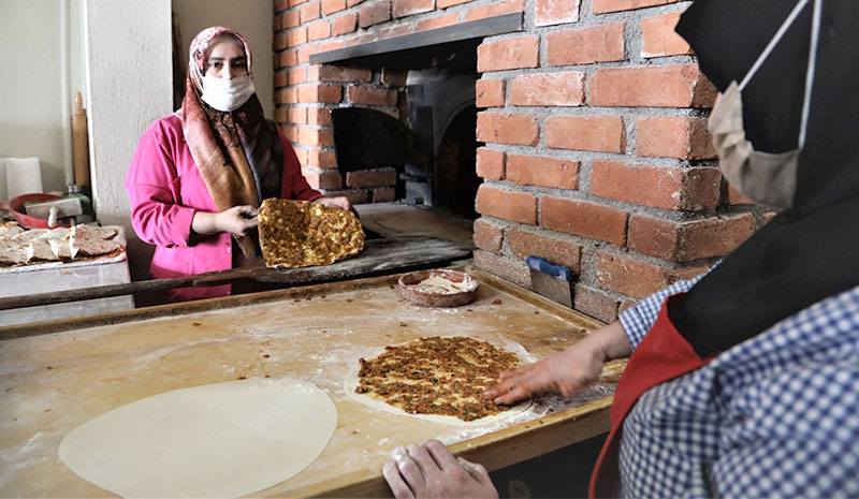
Along the camera's optical axis, how much farther is the rolling pin seen at (79, 143) than the white face mask seen at (227, 92)? Roughly is fine.
0.6 m
For this image, is the flatbread on tray seen at (306, 233) less than 0.81 m away from the camera? Answer yes or no.
no
How far are the raw lahmacun dough seen at (434, 381) and the woman in pink jacket seen at (210, 169) from each other? Roughly is fine.
1.1 m
If I'm looking through this camera, how far away is the wooden bowl seen at (438, 295)? Roughly is fine.
1.7 m
closest to cam between the woman in pink jacket seen at (210, 169) and the raw lahmacun dough seen at (434, 381)?
the raw lahmacun dough
